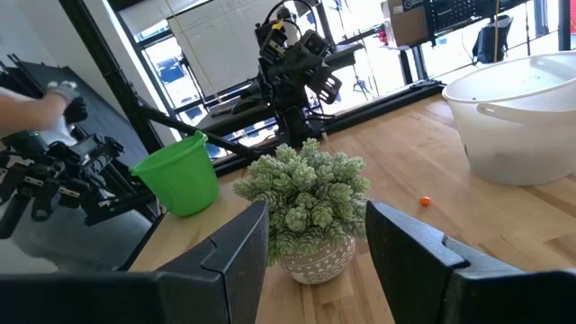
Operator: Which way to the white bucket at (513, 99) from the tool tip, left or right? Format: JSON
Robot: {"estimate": "right"}
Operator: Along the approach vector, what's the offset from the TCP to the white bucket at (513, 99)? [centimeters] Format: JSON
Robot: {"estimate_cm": 19.8}
